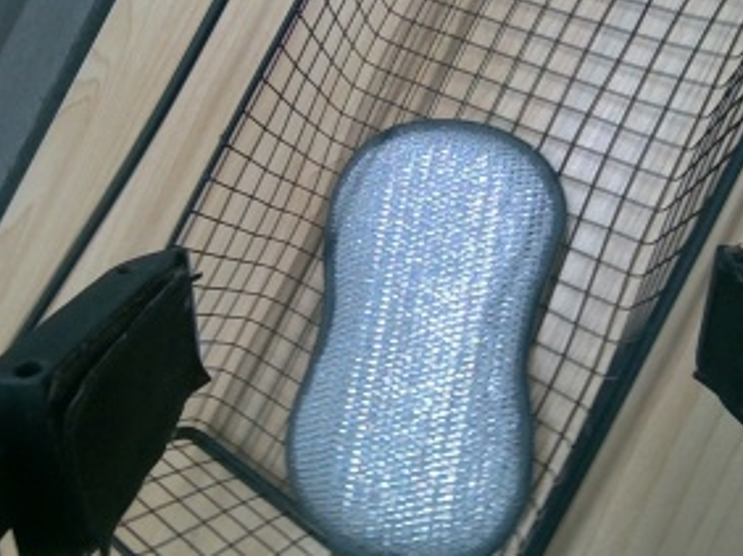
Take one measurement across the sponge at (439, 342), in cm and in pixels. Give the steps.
True span ~ 8.1 cm
Opposite edges: (323, 326), (527, 354)
Span in pixels = sqrt((527 - 323)**2 + (354 - 326)**2) = 206 px
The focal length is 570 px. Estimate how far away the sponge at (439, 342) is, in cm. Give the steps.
Depth = focal length * true span / span in pixels = 570 * 8.1 / 206 = 22.4 cm
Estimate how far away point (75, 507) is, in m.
0.061
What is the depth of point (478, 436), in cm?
20.9
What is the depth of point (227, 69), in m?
0.301
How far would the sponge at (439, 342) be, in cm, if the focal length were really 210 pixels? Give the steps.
Depth = focal length * true span / span in pixels = 210 * 8.1 / 206 = 8.3 cm
